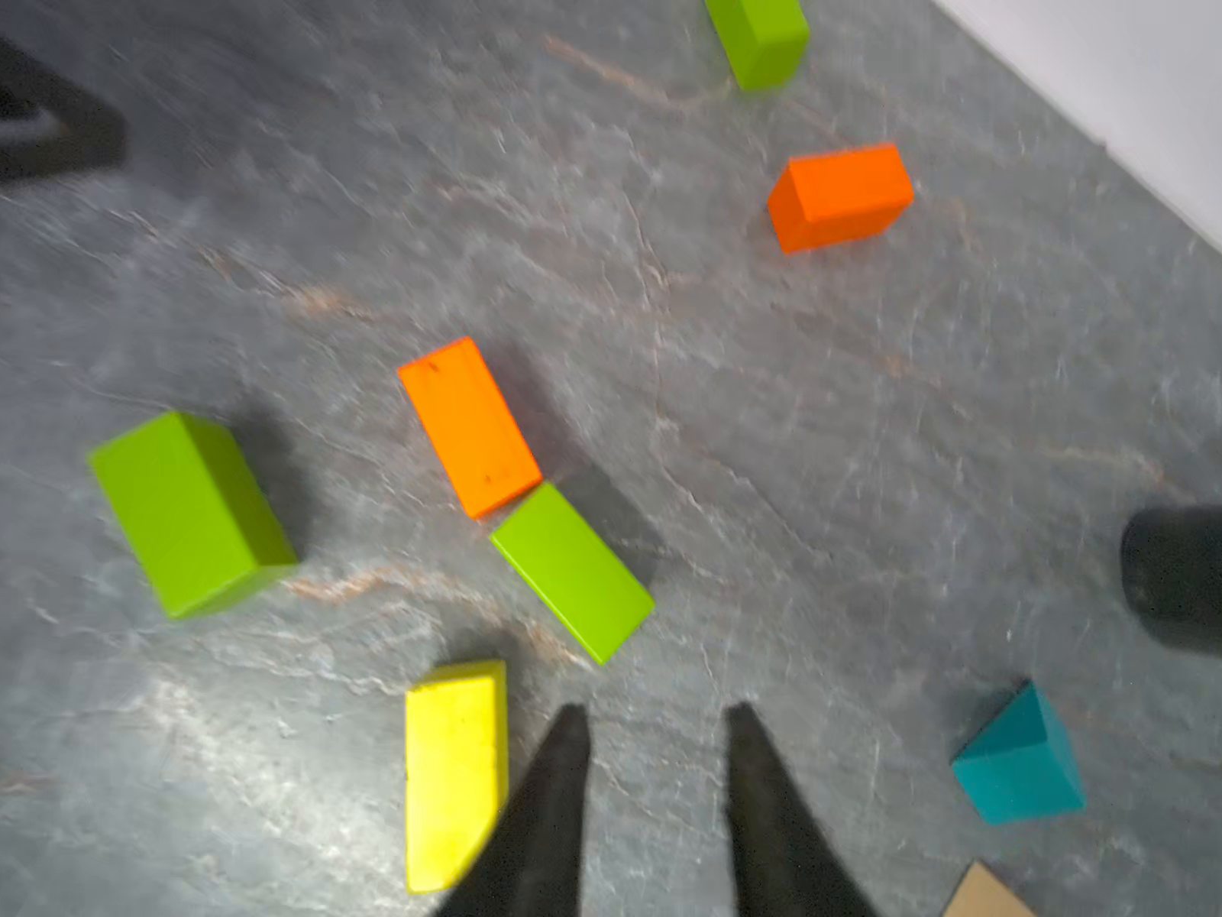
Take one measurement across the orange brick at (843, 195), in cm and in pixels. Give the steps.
Real size ≈ 7.1 cm
Endpoints: (769, 211), (911, 181)
Size in the image = sqrt((911 - 769)^2 + (211 - 181)^2) = 145 px
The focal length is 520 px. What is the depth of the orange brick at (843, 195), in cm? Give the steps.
Depth = focal length * real size / size in the image = 520 * 7.1 / 145 = 25.5 cm
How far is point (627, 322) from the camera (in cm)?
25.1
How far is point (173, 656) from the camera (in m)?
0.192
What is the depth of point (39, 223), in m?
0.213
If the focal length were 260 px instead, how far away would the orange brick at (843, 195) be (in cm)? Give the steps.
Depth = focal length * real size / size in the image = 260 * 7.1 / 145 = 12.7 cm
